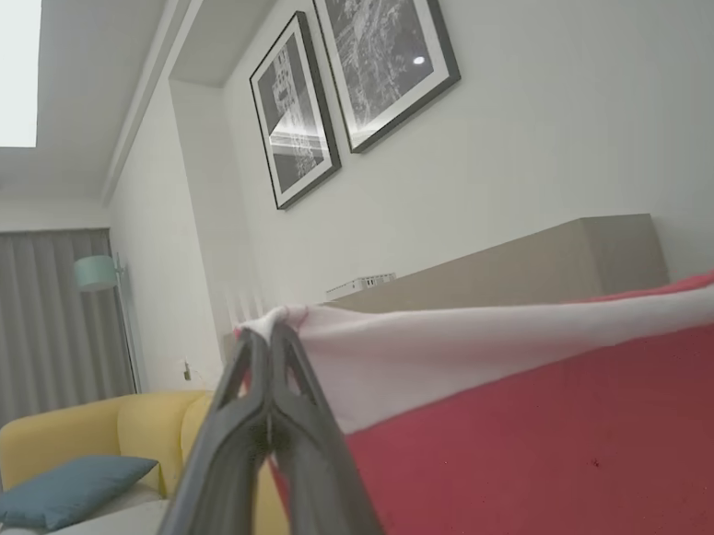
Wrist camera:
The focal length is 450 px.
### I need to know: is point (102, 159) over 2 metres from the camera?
yes

